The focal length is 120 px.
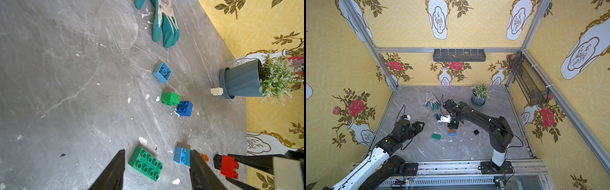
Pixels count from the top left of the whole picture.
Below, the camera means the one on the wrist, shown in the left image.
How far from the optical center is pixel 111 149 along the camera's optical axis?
0.649 ft

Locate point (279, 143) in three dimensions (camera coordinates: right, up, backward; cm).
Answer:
(65.6, -23.2, -58.5)

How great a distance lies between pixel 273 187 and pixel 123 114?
2.670 feet

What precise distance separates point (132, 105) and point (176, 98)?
10.1cm

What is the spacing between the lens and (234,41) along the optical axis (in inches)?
23.70

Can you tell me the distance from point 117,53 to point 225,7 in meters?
0.53

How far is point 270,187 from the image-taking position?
0.56m

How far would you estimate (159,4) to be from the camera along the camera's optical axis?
27.0cm

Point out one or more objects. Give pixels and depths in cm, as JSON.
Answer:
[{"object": "upturned light blue square", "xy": [163, 71], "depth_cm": 25.6}, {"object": "long green brick", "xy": [145, 163], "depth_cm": 21.3}]

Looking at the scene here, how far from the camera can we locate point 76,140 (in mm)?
170

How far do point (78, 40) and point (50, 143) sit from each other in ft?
0.46

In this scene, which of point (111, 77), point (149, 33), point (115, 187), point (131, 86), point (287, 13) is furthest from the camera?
point (287, 13)

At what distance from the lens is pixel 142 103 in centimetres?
24.2

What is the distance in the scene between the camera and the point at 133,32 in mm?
243

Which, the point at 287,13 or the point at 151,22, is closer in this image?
the point at 151,22

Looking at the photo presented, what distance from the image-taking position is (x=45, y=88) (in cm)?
15.5

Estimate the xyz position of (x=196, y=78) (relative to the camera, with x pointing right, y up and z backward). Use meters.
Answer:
(0.149, 0.050, -0.379)

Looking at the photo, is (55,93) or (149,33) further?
(149,33)
